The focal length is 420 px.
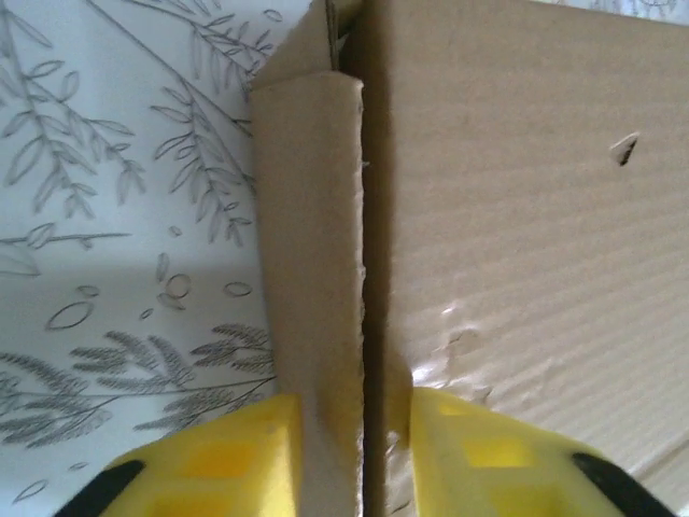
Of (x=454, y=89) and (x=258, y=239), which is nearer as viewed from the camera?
(x=454, y=89)

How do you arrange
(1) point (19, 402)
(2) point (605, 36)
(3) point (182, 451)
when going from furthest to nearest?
1. (2) point (605, 36)
2. (1) point (19, 402)
3. (3) point (182, 451)

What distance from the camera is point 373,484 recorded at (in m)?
0.10

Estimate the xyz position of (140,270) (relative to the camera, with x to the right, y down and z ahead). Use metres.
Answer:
(-0.049, 0.003, 0.098)

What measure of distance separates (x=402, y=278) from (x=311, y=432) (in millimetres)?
52

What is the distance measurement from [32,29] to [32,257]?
0.04 meters

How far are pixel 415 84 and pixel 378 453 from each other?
0.08 metres

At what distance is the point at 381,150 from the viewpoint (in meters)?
0.08

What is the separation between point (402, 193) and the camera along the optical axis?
8.2 centimetres

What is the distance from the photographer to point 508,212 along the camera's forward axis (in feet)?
0.34

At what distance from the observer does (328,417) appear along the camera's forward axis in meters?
0.10

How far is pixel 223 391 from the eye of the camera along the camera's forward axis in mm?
120

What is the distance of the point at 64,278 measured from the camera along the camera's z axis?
8.8 centimetres

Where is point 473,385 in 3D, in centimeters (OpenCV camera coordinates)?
(3.2, 3.2, 10.6)

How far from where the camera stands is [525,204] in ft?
0.34

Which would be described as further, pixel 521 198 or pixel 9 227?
pixel 521 198

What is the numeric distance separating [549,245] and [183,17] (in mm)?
107
